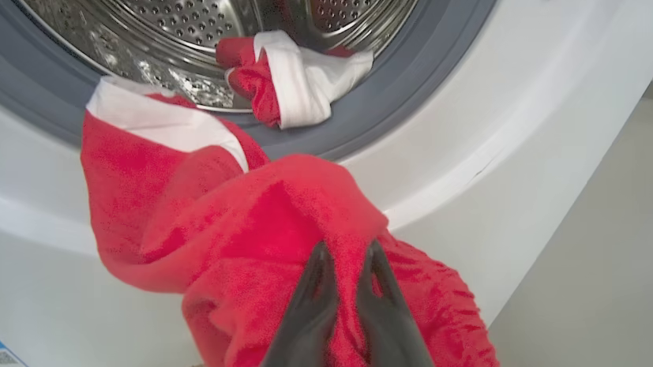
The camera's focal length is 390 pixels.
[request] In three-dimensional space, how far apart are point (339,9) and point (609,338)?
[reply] Around 0.63 m, point to point.
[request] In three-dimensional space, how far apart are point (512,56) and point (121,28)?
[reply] Around 0.51 m, point to point.
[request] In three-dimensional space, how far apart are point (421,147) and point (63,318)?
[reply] Around 0.34 m, point to point.
